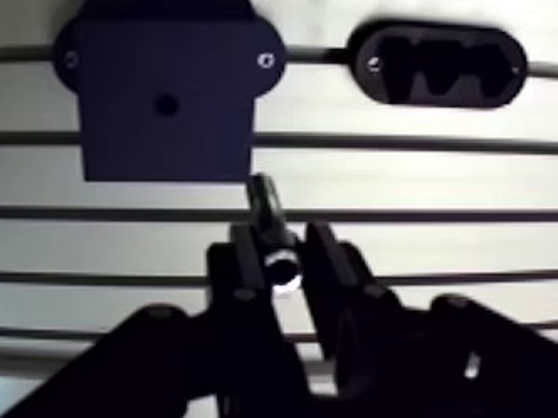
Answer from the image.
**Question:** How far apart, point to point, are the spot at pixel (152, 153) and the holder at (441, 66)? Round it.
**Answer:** 0.15m

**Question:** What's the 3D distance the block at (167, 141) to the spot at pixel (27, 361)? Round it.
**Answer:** 0.24m

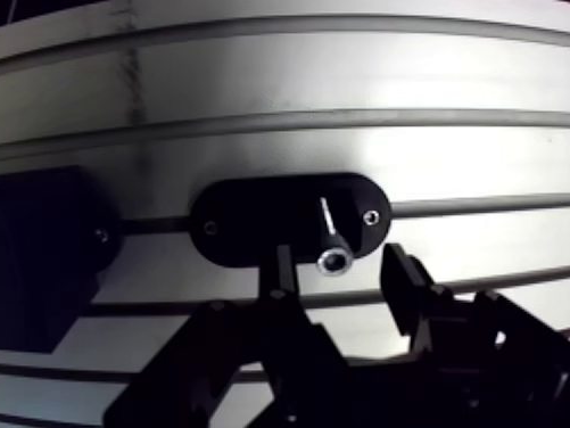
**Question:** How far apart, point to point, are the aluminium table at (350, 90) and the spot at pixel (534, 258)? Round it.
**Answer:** 0.16m

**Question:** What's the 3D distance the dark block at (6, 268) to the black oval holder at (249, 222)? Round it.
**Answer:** 0.12m

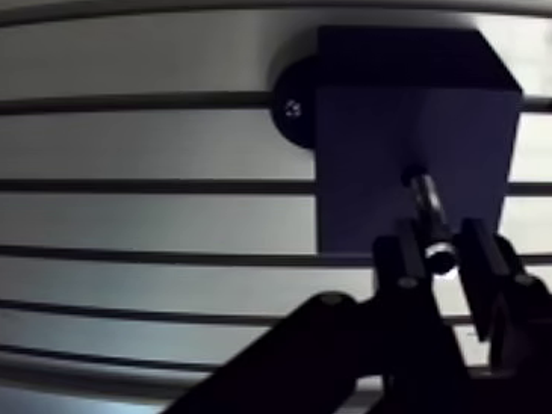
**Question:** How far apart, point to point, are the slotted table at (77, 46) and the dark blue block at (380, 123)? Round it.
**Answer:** 0.16m

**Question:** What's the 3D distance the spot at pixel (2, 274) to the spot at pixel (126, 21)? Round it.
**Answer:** 0.21m

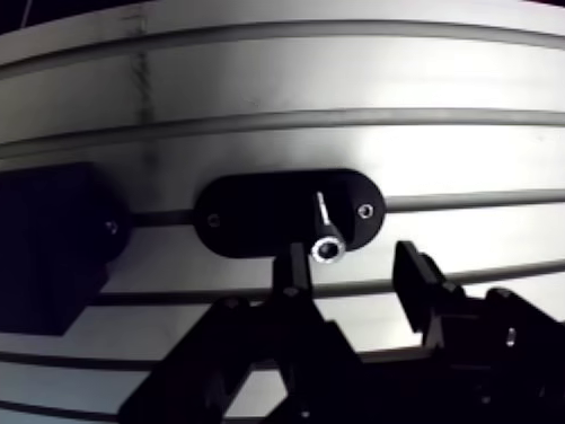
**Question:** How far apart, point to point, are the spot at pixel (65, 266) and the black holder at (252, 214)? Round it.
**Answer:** 0.10m

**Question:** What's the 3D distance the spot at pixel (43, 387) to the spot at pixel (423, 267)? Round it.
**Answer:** 0.28m

